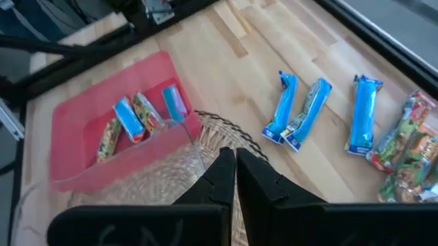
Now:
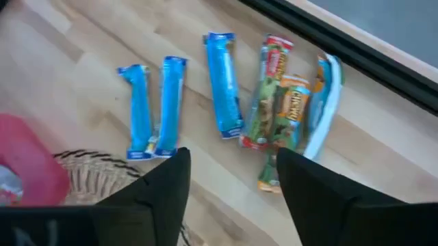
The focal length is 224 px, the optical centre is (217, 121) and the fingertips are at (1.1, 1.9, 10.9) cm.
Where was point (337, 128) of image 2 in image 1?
out of view
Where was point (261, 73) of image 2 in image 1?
[404, 114]
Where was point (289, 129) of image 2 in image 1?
[421, 163]
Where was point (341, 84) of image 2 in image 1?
out of view
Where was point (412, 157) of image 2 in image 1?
out of view
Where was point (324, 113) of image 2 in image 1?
out of view
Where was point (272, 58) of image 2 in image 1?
[419, 107]
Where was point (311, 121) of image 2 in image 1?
out of view
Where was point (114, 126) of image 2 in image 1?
[252, 109]
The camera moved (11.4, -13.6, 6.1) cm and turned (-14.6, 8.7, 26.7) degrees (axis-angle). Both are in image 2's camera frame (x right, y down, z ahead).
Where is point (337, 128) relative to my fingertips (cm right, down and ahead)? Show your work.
Same point in image 1: out of view, so can't triangulate
Depth ≈ 24.8 cm
Right of the camera = (x - centre x) × depth / focal length = (337 - 217) × 24.8 / 224 = 13.3 cm
Down from the camera = (y - centre y) × depth / focal length = (128 - 121) × 24.8 / 224 = 0.8 cm
From the fingertips = (right, down, depth) - fingertips = (13.3, 0.8, 24.8) - (1.1, 1.9, 10.9) = (12.2, -1.1, 13.9) cm
Would the fingertips close on that exact spot? no
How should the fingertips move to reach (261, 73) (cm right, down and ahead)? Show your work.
Same point in image 1: (404, 114)
Lens distortion: small
Without the rotation = (404, 114) rotated by (14.6, -8.7, -26.7) degrees = (332, -15)
Disparity in y = -15 - 73 = -88 px
Pixels from centre = -15 - 121 = -136 px
Depth = (focal length × move down - pixels from centre × move ahead) / disparity = (224 × (-13.6) - (-136) × 6.1) / (-88) = (-3046.4 - (-829.6)) / (-88) = -2216.8 / (-88) = 25.2 cm
Right of the camera = (x - centre x) × depth / focal length = (261 - 217) × 25.2 / 224 = 5.0 cm
Down from the camera = (y - centre y) × depth / focal length = (73 - 121) × 25.2 / 224 = -5.4 cm
From the fingertips = (right, down, depth) - fingertips = (5.0, -5.4, 25.2) - (1.1, 1.9, 10.9) = (3.9, -7.3, 14.3) cm
Would the fingertips close on that exact spot? no
